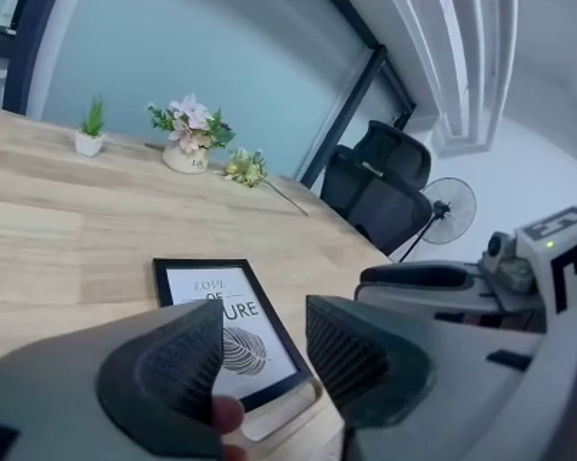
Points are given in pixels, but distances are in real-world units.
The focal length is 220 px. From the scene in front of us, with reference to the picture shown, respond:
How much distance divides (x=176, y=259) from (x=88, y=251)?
118mm

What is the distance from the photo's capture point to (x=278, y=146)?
49.80 inches

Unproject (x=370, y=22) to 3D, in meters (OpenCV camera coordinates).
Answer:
(0.532, -1.192, 0.883)

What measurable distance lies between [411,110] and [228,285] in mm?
2264

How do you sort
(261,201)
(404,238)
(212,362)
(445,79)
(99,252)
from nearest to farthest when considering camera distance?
(212,362) < (99,252) < (261,201) < (404,238) < (445,79)

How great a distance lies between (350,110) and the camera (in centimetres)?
127.2

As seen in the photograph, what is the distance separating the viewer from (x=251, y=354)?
0.24 m

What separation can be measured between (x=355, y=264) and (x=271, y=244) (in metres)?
0.27

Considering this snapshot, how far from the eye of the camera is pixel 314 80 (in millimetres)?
1082

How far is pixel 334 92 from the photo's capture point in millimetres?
1219

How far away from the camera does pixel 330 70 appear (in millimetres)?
1092

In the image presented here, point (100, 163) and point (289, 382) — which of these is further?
point (100, 163)

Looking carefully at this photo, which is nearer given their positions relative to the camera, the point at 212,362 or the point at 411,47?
the point at 212,362

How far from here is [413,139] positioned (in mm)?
651

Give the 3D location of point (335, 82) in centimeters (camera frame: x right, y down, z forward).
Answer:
(32.9, -93.5, 117.1)

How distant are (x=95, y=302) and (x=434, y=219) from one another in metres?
2.71

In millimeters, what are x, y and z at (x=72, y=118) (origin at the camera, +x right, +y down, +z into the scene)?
(-872, -419, 536)

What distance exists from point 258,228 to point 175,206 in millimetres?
189

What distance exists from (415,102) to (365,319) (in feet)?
7.65

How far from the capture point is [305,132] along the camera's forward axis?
1.31m

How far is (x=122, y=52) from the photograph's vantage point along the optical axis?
49.8 centimetres

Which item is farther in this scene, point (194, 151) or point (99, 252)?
point (194, 151)

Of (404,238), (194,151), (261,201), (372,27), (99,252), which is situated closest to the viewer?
(99,252)
